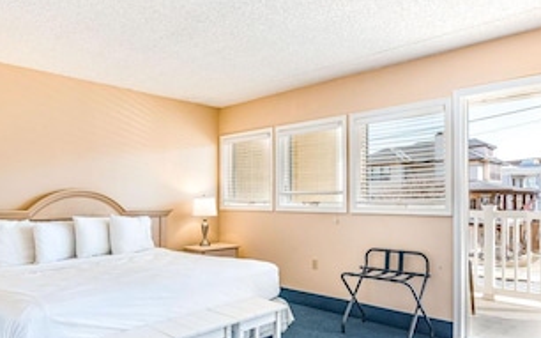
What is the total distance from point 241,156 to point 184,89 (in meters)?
1.24

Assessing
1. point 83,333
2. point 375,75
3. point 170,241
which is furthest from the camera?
point 170,241

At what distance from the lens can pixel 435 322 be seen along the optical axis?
12.5 feet

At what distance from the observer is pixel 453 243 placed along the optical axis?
376 centimetres

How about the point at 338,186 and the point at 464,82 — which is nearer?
the point at 464,82

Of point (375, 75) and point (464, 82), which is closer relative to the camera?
point (464, 82)

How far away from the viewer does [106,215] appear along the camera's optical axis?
16.0 ft

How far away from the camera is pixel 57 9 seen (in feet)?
10.6

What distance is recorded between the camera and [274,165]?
5464 mm

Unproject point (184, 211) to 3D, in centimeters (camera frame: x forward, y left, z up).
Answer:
(577, 117, -61)

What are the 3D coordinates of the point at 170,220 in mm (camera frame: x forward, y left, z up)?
(5599, 1324, -711)

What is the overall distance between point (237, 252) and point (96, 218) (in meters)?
2.06

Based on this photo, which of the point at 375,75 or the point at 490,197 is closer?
the point at 375,75

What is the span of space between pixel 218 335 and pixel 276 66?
2.81 meters

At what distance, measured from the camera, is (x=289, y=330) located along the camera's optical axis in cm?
399

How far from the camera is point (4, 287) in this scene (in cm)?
286

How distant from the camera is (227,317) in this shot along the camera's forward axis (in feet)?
9.25

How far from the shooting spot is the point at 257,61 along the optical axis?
170 inches

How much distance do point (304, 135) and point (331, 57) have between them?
1244mm

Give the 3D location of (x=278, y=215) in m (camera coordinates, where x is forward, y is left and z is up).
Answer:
(5.39, -0.11, -0.62)

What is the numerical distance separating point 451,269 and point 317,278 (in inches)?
63.4

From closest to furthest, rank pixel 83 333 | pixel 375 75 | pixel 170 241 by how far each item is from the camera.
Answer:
1. pixel 83 333
2. pixel 375 75
3. pixel 170 241

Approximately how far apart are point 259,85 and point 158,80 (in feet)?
3.80
